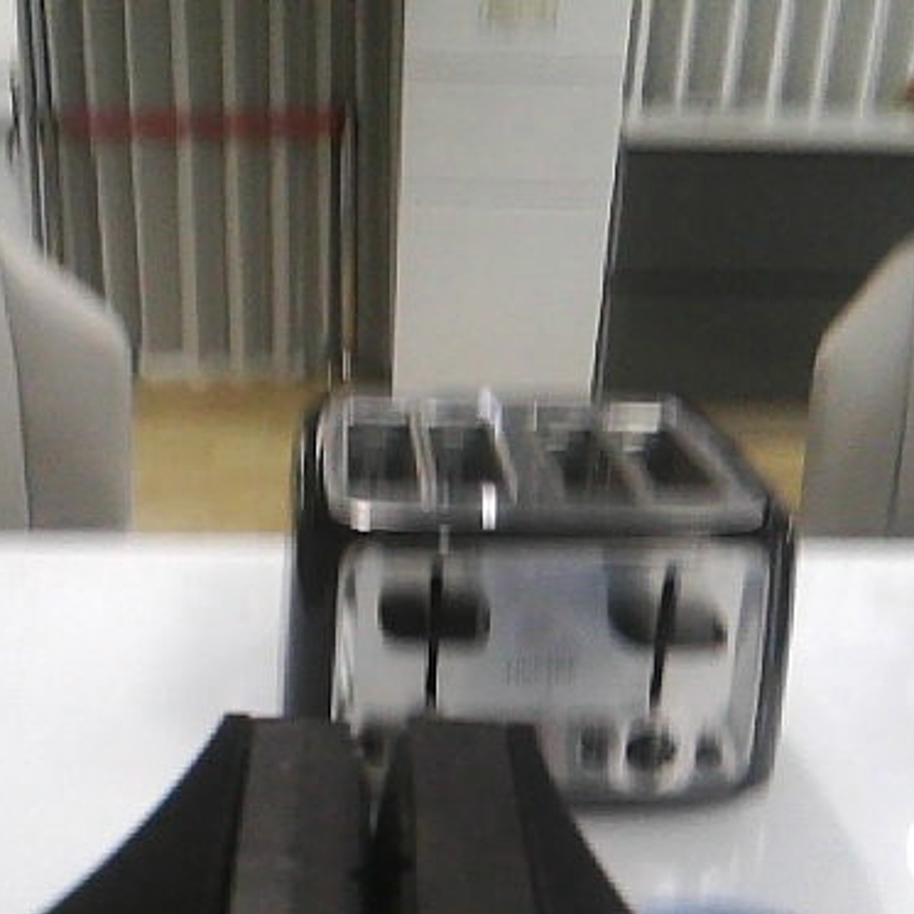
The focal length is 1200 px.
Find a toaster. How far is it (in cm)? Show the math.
Pixel: (564, 569)
Edges: (289, 583), (788, 608)
Size in pixels = √((788 − 289)² + (608 − 583)²) = 500 px
Real size ≈ 24.8 cm
Depth = focal length × real size / size in pixels = 1200 × 24.8 / 500 = 59.5 cm
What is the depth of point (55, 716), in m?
0.73
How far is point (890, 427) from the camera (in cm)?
180.1
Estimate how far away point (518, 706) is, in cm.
61.1
